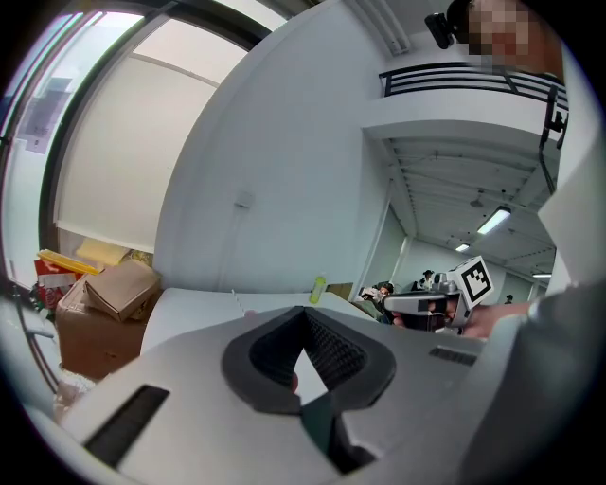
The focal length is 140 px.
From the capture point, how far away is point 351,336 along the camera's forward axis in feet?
0.196

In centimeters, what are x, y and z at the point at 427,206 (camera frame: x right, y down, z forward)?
(290.2, -83.2, 265.5)

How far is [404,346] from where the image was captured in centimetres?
4.5

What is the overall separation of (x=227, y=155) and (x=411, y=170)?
258.5 centimetres

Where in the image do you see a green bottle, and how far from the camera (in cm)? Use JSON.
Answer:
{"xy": [318, 290], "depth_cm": 86.9}

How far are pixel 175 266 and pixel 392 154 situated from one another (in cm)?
244.6

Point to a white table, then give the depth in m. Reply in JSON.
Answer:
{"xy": [190, 308], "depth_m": 0.456}

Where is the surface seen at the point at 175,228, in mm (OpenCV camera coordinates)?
(-560, -57, 507)

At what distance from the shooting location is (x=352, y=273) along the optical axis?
182.4 cm

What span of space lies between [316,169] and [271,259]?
70.3 centimetres

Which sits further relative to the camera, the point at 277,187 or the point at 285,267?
the point at 285,267

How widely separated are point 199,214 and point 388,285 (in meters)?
5.780

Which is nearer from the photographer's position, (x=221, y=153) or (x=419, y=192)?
(x=221, y=153)

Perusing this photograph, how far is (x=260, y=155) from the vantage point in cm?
67.9

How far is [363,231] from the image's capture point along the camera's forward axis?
5.589 feet

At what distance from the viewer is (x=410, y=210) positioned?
3.050 m

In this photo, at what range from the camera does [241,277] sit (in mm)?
805

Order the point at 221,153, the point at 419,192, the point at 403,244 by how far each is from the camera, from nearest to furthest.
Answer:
the point at 221,153
the point at 419,192
the point at 403,244

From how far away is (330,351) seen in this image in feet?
0.221
